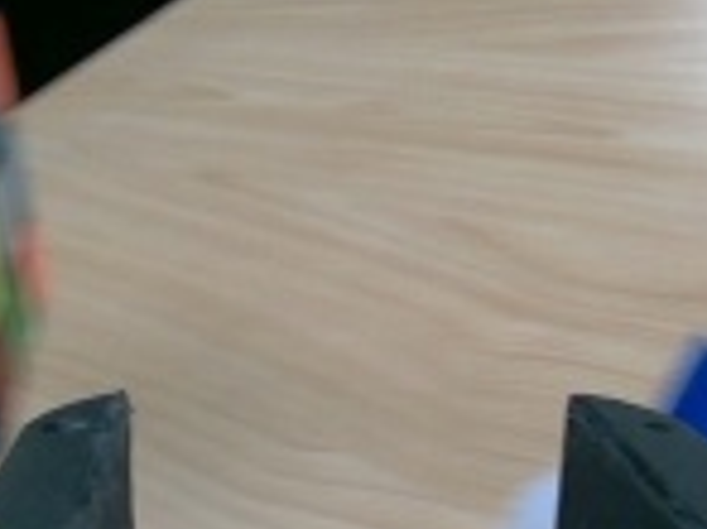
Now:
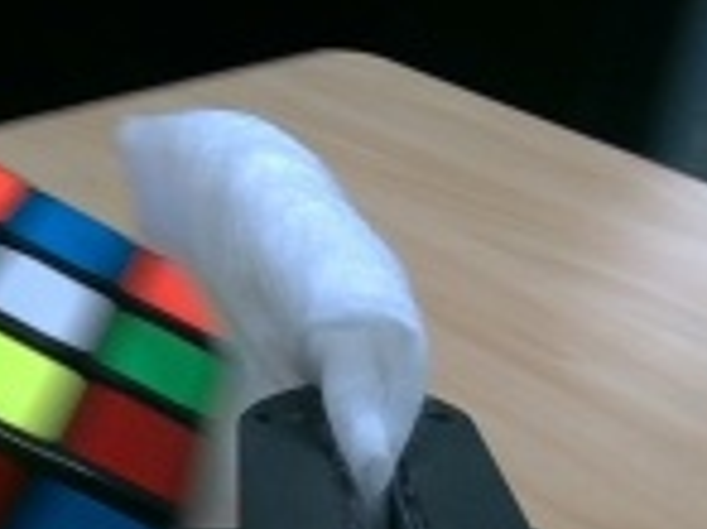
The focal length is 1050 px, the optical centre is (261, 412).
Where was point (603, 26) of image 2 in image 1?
out of view
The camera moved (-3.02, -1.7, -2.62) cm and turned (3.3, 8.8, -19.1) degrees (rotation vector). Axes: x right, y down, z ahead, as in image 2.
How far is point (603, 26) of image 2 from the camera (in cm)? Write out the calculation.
In image 1: out of view, so can't triangulate
Estimated depth ≈ 136.4 cm
